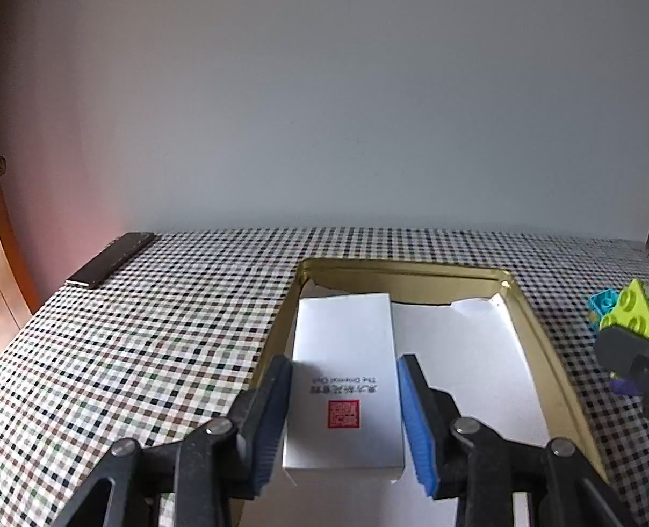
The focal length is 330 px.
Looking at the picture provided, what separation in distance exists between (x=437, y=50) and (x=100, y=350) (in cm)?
54.0

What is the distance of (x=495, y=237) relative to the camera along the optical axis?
0.451 metres

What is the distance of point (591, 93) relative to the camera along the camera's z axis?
0.342m

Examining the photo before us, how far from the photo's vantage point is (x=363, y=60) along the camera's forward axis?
0.383 metres

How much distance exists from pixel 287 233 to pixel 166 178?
230 millimetres

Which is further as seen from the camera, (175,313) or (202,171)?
(202,171)

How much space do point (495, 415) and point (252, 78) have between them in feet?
1.585

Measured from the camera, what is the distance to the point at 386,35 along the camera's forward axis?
0.361m

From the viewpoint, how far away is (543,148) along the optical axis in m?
0.404

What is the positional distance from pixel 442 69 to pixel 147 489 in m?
0.498

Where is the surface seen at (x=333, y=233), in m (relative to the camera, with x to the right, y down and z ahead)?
(0.012, -0.042, 0.469)

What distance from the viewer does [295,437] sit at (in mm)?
98

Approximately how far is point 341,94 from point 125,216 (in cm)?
43.2

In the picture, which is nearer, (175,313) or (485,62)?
(175,313)

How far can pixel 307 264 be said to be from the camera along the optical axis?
0.291 m

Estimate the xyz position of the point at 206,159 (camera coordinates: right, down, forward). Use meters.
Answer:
(-0.185, -0.163, 0.470)

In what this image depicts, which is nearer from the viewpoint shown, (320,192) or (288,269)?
(288,269)

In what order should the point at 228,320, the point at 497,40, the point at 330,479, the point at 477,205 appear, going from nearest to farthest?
the point at 330,479, the point at 228,320, the point at 497,40, the point at 477,205

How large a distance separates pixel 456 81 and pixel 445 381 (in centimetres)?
39.0

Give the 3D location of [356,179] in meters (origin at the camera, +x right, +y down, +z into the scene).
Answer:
(0.046, -0.123, 0.467)

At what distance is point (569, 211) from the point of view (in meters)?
0.443

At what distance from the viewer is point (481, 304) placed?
0.283 m

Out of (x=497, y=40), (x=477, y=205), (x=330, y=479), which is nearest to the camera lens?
(x=330, y=479)
